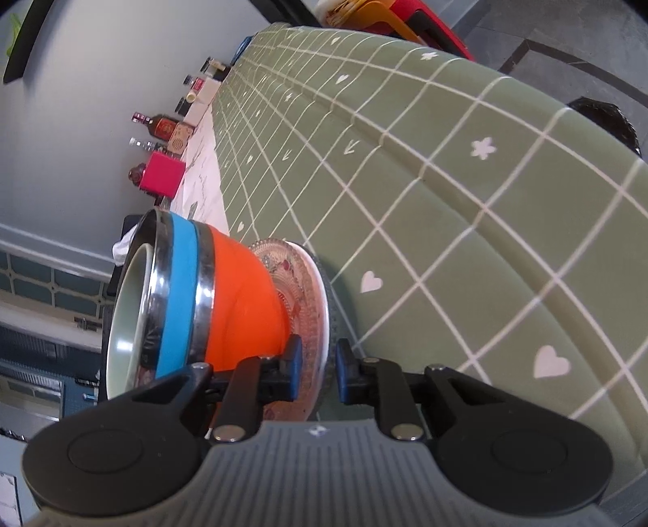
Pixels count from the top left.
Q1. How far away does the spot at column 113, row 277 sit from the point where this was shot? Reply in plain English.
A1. It's about 34.6 in away.

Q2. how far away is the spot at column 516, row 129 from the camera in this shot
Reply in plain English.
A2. Roughly 4.6 in from the viewpoint.

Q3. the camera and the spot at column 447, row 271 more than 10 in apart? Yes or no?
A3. no

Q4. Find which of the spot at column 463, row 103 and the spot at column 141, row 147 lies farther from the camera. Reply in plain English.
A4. The spot at column 141, row 147 is farther.

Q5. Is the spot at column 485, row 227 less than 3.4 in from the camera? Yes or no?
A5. no

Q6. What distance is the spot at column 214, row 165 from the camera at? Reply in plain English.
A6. Around 21.1 in.

